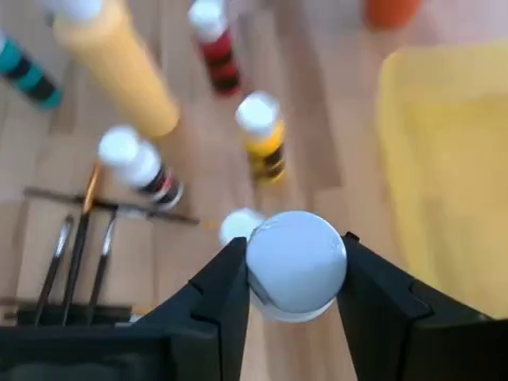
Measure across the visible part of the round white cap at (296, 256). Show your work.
Physical size: about 2.7 cm
Edge pixels: (296, 211), (296, 318)
Size in the image = 318 - 211 = 107 px
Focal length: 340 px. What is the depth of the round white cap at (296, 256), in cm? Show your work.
Distance = focal length * physical size / size in the image = 340 * 2.7 / 107 = 8.6 cm
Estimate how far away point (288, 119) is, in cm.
34.9
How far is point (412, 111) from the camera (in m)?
0.339
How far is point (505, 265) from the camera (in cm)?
28.2
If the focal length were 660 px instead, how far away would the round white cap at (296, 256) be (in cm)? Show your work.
Distance = focal length * physical size / size in the image = 660 * 2.7 / 107 = 16.7 cm
